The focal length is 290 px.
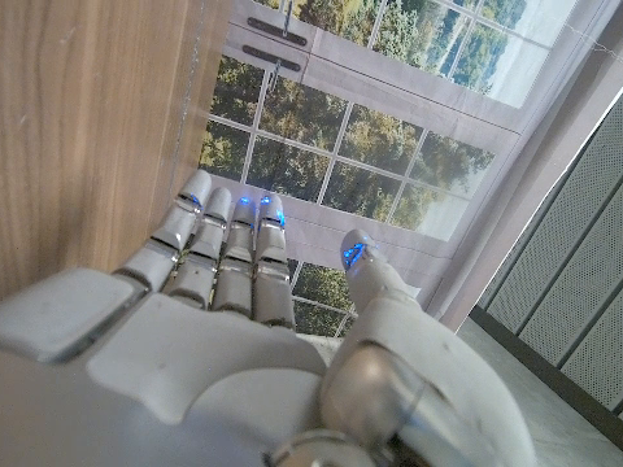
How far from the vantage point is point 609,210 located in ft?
4.139

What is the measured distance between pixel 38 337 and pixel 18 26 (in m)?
0.113

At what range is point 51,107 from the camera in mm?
122

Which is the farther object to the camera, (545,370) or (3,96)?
(545,370)

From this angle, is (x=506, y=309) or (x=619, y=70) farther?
(x=506, y=309)

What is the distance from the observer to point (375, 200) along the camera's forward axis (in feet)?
2.514

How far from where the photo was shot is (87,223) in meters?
0.183

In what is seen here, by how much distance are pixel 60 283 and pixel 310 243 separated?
711 mm

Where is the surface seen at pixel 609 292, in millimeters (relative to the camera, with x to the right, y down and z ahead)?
(1080, 204, 1198)

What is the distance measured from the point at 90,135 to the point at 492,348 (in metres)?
1.660

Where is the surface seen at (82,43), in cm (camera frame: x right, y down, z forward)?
(-11.4, -8.8, 13.5)

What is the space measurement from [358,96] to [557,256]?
123.2 centimetres

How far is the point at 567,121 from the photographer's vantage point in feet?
2.493

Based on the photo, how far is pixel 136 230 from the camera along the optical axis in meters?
0.298

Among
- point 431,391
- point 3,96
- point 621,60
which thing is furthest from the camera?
point 621,60

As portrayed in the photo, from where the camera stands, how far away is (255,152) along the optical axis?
0.664 meters

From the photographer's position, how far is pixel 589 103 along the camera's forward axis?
74.3 centimetres

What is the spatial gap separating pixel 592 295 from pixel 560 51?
945 mm

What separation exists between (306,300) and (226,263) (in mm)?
734

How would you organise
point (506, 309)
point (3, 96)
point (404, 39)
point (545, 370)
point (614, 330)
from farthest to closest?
1. point (506, 309)
2. point (545, 370)
3. point (614, 330)
4. point (404, 39)
5. point (3, 96)

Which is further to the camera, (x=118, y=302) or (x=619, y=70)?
(x=619, y=70)

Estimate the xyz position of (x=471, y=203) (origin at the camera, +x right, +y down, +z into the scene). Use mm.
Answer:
(413, -72, 821)

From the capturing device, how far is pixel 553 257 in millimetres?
1386
